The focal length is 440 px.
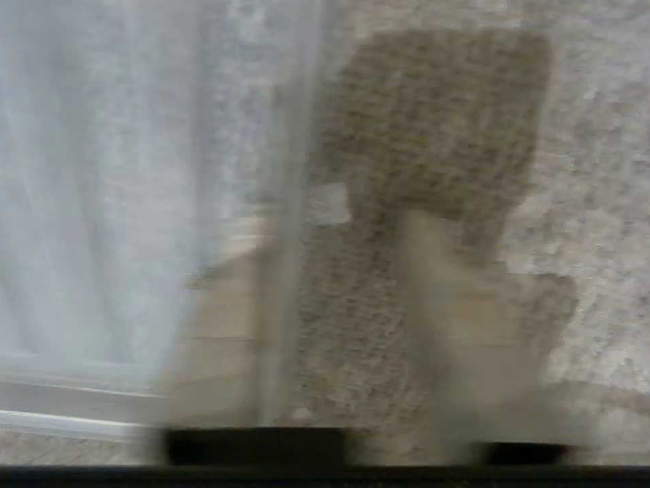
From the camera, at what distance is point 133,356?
0.159 meters

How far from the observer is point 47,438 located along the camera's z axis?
6.84 inches

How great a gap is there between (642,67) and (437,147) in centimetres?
4.2

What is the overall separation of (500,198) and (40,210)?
130 mm

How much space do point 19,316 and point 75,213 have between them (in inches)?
2.26

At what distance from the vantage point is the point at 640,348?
0.133 m

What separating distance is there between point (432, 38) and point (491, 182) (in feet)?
0.121

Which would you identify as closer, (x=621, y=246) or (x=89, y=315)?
(x=621, y=246)

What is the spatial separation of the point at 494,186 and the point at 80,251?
123 millimetres

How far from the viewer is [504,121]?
0.327 feet

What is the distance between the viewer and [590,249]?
0.377ft

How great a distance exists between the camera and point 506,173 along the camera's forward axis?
106mm

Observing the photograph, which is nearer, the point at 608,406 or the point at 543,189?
the point at 543,189

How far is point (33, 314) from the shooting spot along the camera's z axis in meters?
0.151

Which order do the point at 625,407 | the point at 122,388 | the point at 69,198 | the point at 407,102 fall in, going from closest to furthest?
the point at 407,102 < the point at 69,198 < the point at 625,407 < the point at 122,388

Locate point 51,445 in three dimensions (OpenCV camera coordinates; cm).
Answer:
(-11.6, 8.6, 17.6)

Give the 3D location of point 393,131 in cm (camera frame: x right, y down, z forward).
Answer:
(1.6, -2.6, 10.3)

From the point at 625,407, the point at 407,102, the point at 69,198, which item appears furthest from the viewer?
the point at 625,407

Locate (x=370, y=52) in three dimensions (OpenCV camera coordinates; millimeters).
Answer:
(10, -41, 94)

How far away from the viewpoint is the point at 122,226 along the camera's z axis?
0.128m

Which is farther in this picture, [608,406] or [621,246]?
[608,406]

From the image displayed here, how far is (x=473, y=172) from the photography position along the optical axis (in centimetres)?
10.6

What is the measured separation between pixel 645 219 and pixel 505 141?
0.138ft
